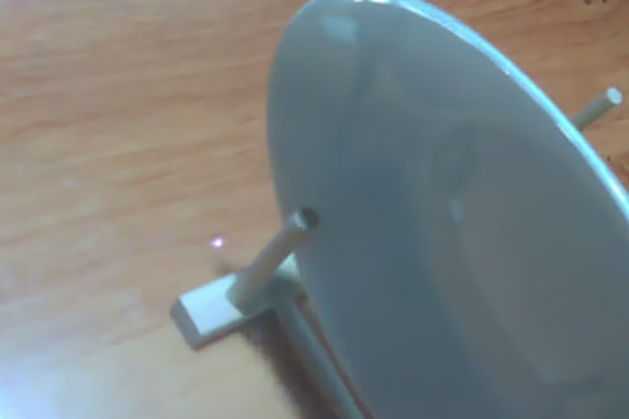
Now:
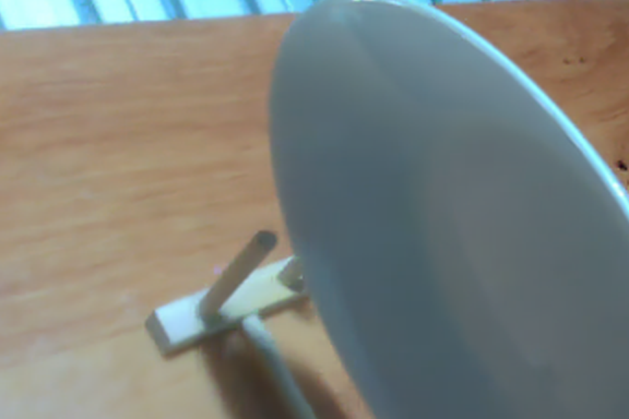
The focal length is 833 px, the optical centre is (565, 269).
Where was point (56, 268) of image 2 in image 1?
[44, 271]
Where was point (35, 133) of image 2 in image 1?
[8, 117]
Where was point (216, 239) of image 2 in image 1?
[223, 225]
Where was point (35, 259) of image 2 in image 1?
[20, 262]
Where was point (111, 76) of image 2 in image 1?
[89, 45]
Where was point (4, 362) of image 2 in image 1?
out of view
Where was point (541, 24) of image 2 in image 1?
out of view
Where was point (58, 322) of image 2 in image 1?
[52, 333]
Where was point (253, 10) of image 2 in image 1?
out of view
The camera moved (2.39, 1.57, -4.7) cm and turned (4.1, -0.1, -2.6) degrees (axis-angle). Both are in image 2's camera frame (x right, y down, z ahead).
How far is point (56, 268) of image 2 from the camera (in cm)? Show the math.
Same point in image 1: (44, 271)
Lens distortion: small
Corrected for the turn = (44, 271) rotated by (-4.1, 0.1, 2.6) degrees = (44, 307)
Parallax in y = 307 − 268 = 39 px
Pixels from centre = 307 − 269 = 38 px
Depth = (focal length × move down − pixels from centre × move ahead) ÷ parallax = (833 × 1.57 − 38 × (-4.7)) ÷ 39 = (1307.81 − (-178.6)) ÷ 39 = 1486.41 ÷ 39 = 38.1 cm
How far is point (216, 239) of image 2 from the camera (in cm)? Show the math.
Same point in image 1: (223, 225)
Lens distortion: small
Corrected for the turn = (223, 225) rotated by (-4.1, 0.1, 2.6) degrees = (226, 269)
Parallax in y = 269 − 239 = 30 px
Pixels from centre = 269 − 269 = 0 px
Depth = (focal length × move down − pixels from centre × move ahead) ÷ parallax = (833 × 1.57 − 0 × (-4.7)) ÷ 30 = (1307.81 − 0) ÷ 30 = 1307.81 ÷ 30 = 43.6 cm
